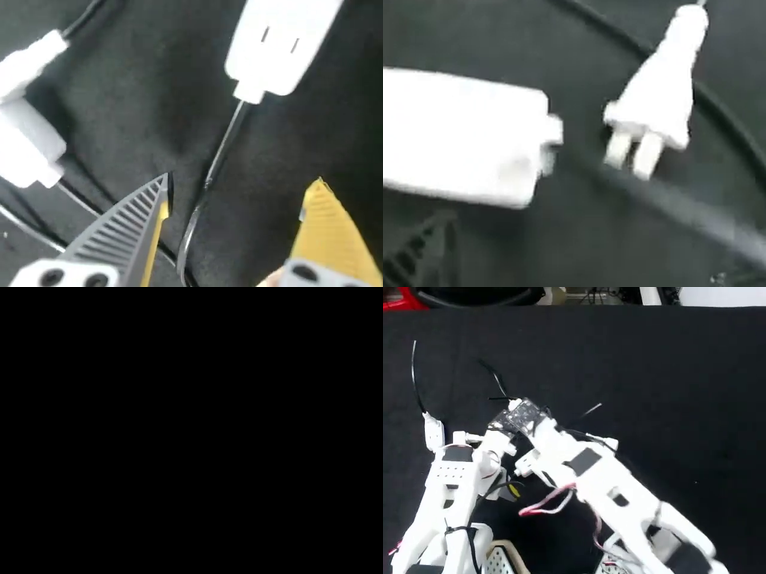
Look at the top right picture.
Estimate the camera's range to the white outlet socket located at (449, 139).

145mm

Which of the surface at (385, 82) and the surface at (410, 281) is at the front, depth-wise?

the surface at (410, 281)

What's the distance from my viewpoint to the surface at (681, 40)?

166mm

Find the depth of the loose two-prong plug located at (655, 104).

161mm

